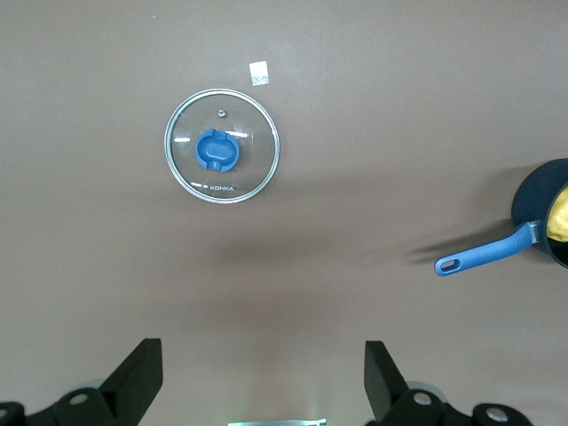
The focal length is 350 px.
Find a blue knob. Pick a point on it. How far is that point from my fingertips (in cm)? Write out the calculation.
Where the fingertips would meet: pixel (265, 346), depth ~ 16.4 cm
Blue knob: pixel (217, 151), depth ~ 48.7 cm
Ahead = object depth - fingertip depth = 48.7 - 16.4 = 32.3 cm
Right of the fingertips ~ -8.7 cm
Down from the fingertips ~ -15.5 cm
Distance = sqrt(ahead**2 + right**2 + down**2) = sqrt(32.3**2 + (-8.7)**2 + (-15.5)**2) = 36.9 cm
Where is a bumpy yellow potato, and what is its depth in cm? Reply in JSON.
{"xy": [555, 226], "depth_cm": 51.4}
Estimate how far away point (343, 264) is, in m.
0.586
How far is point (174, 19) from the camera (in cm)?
46.7
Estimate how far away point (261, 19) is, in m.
0.470
